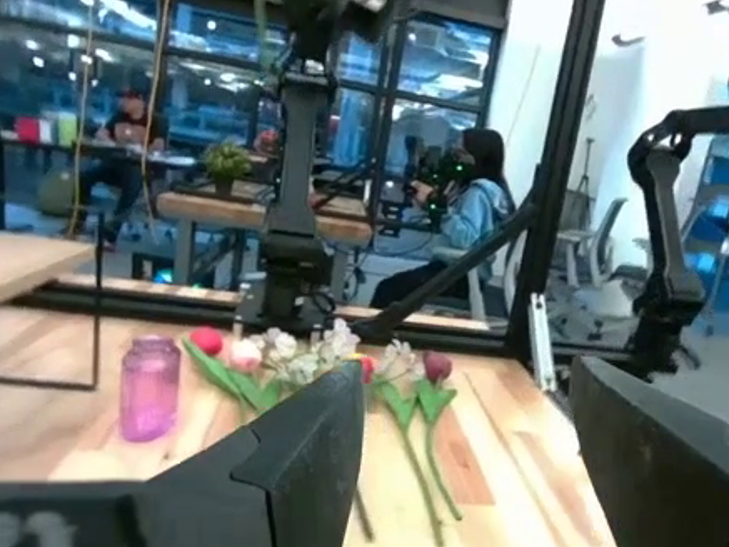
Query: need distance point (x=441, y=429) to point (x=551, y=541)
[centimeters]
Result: Approx. 18.1 centimeters
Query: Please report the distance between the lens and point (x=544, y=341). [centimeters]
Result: Approx. 75.8 centimeters
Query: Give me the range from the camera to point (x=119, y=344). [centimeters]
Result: Approx. 68.2 centimeters
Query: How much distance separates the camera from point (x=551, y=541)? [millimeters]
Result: Approx. 407 millimeters
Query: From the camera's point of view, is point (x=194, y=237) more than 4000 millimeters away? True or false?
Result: False
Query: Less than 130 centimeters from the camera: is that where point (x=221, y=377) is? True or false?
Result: True
